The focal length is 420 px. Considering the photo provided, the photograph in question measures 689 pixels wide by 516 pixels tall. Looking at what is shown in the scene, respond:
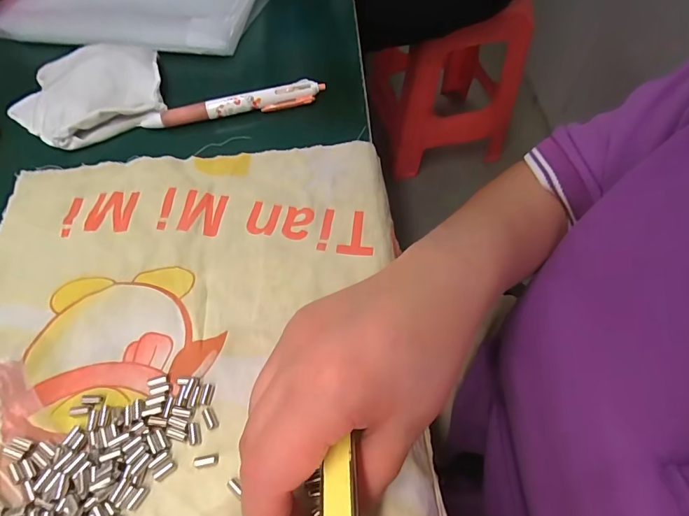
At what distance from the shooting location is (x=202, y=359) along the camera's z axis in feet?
0.750

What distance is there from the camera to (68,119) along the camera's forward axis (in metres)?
0.314

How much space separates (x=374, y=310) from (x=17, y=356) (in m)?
0.207

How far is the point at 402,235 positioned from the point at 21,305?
1.324 m

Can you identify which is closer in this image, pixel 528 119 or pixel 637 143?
pixel 637 143

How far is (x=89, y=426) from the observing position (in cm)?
21.0

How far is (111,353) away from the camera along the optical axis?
0.763 feet

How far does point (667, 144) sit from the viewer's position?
20.9 centimetres

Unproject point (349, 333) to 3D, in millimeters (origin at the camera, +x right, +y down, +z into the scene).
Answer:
(2, 29, 162)

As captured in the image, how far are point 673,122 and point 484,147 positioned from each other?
110.6cm

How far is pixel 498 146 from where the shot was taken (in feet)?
4.165

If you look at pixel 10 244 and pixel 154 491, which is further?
pixel 10 244

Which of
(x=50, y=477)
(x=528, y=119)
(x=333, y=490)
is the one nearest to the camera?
(x=333, y=490)

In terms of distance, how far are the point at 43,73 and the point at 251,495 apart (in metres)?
0.375

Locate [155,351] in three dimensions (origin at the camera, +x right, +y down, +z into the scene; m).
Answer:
(-0.106, 0.052, 0.233)

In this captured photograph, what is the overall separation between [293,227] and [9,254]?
0.182m

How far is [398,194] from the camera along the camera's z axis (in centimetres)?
136.6

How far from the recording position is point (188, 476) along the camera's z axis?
0.200 meters

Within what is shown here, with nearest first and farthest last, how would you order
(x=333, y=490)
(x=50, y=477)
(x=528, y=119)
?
(x=333, y=490)
(x=50, y=477)
(x=528, y=119)

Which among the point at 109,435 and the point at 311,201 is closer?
the point at 109,435

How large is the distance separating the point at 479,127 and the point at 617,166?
1037 mm

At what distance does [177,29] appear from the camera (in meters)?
0.356

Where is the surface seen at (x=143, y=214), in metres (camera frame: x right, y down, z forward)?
(-0.136, -0.030, 0.283)
